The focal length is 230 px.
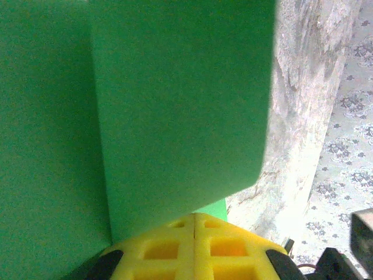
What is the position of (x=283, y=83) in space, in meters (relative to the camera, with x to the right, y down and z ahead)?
(0.066, -0.040, 0.161)

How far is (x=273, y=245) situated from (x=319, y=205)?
0.669 m

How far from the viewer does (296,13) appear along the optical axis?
146 mm

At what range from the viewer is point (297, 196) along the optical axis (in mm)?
371

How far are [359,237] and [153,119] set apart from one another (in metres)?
0.166

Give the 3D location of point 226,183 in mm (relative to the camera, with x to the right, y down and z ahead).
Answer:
(16, 18, 98)

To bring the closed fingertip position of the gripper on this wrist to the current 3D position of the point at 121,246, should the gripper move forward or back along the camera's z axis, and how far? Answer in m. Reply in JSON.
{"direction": "back", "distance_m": 0.028}

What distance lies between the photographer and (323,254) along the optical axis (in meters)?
0.195

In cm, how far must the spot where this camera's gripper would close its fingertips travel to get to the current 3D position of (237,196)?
5.6

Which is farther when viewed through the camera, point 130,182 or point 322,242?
point 322,242

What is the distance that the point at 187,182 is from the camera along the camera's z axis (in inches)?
3.04

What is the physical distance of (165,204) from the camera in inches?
2.87

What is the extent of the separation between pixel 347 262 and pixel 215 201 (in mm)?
161

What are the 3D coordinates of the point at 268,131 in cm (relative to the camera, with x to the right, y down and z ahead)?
(5.6, -0.6, 16.1)

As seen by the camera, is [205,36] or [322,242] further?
[322,242]

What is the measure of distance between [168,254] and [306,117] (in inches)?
9.81

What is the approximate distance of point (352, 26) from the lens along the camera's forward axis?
40.6cm

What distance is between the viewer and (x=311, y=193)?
63.1 centimetres

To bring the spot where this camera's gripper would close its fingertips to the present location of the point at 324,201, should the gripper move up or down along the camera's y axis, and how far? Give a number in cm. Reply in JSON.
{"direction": "down", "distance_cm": 13.1}

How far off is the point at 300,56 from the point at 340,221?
0.594 metres

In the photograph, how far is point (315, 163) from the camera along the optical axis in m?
0.479

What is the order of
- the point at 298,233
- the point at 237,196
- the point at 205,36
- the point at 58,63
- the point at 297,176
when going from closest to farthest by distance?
the point at 58,63
the point at 205,36
the point at 237,196
the point at 297,176
the point at 298,233

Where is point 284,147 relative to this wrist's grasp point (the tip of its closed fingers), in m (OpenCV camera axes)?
(0.087, -0.029, 0.118)

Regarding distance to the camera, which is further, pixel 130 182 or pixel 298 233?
pixel 298 233

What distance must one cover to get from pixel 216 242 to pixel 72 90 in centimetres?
5.8

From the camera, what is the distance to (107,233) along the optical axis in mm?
64

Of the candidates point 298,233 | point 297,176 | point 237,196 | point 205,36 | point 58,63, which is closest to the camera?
point 58,63
